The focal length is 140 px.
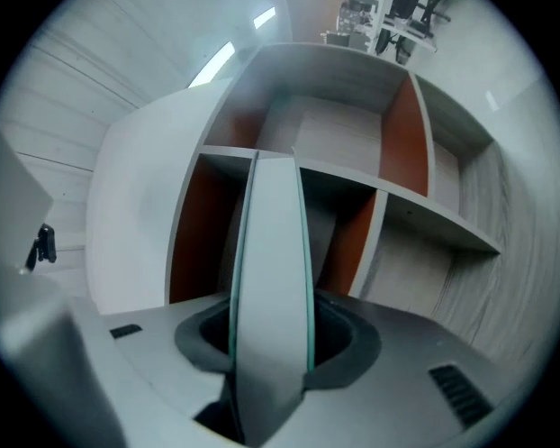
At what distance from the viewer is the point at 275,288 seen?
8.6 cm

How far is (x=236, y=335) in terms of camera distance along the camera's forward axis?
0.07 m

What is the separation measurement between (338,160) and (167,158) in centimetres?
46.2

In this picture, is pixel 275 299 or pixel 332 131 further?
pixel 332 131

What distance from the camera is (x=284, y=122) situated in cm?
25.4

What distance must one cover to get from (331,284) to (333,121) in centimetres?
31.1

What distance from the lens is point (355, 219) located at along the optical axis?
5.89 inches

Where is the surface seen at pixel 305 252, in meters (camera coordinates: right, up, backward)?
(0.019, -0.021, -0.096)

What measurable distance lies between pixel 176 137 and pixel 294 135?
0.36 metres

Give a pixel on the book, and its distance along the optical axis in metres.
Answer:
(273, 263), 0.094 metres

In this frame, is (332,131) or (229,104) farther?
(332,131)

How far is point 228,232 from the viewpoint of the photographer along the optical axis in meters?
0.28

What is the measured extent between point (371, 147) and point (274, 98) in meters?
0.25

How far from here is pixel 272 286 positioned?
0.286 feet

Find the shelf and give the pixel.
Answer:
[423,219]

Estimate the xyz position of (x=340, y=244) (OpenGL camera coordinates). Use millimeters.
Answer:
(85, -29, -179)

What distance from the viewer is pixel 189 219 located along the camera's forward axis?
16.4cm

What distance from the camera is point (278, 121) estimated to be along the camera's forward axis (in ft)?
0.84

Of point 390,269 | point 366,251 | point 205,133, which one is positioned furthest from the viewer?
point 390,269
